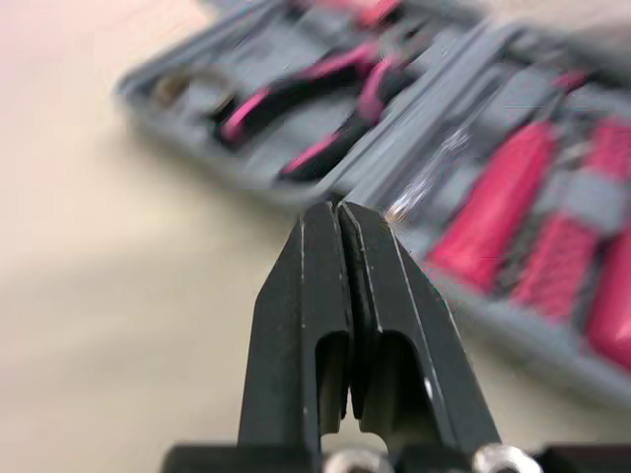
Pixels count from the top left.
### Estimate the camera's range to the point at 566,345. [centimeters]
approximately 11.7 cm

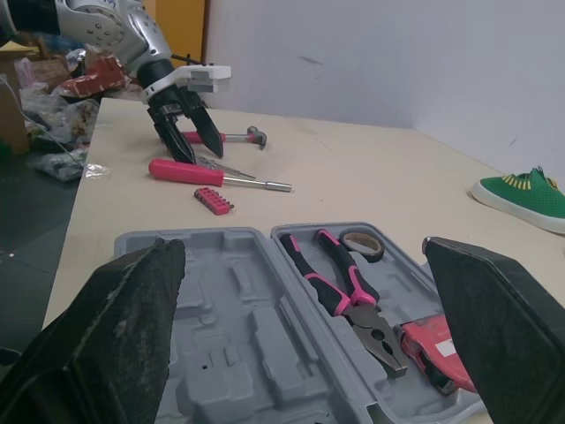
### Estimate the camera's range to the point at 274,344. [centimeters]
approximately 20.6 cm

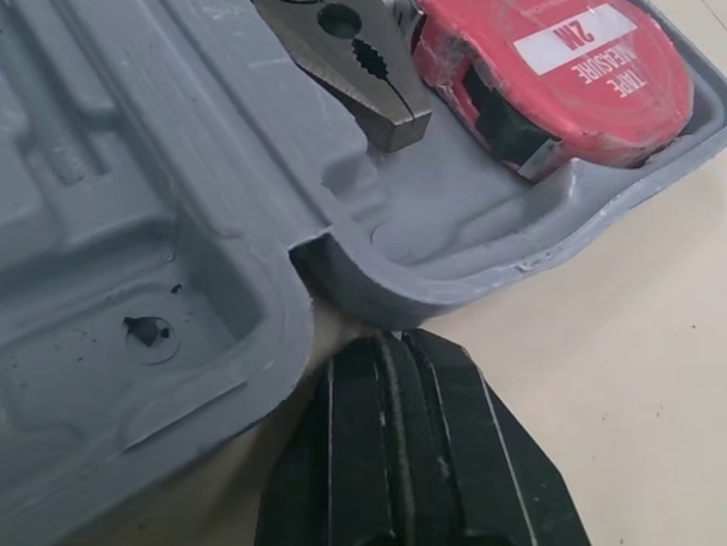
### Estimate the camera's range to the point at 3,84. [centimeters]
approximately 8.1 cm

